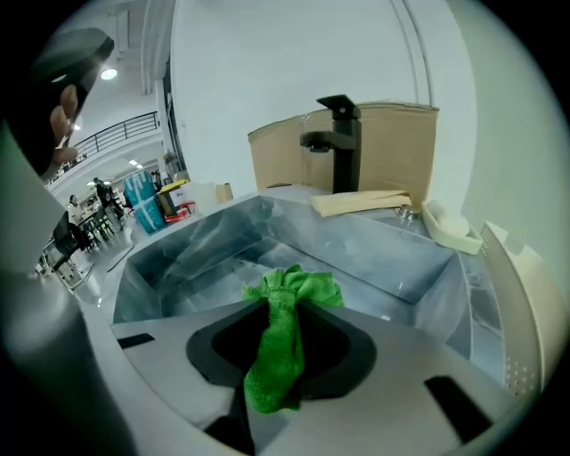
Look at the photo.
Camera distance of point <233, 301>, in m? around 0.23m
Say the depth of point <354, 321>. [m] around 0.06m
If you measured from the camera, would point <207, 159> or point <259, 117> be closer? point <259, 117>
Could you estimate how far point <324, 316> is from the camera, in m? around 0.07m
